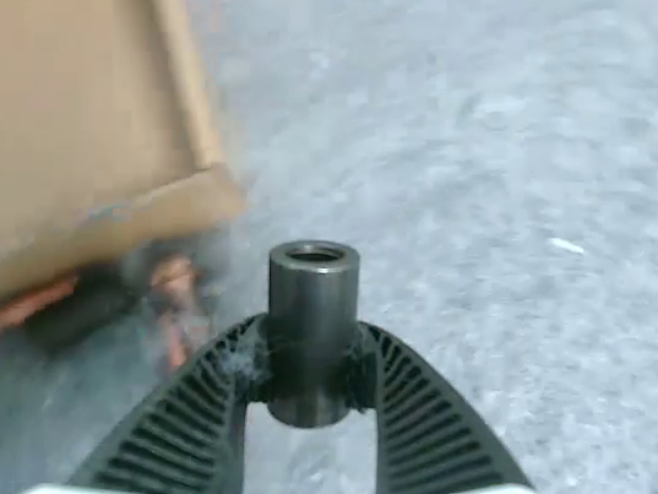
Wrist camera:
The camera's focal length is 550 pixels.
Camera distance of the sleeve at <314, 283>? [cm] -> 10.6 cm
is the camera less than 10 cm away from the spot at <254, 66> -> no
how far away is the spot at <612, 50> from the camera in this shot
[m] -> 0.227 m
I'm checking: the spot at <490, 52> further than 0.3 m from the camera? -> no
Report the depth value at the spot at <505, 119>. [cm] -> 22.4 cm
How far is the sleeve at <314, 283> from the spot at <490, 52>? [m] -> 0.169 m
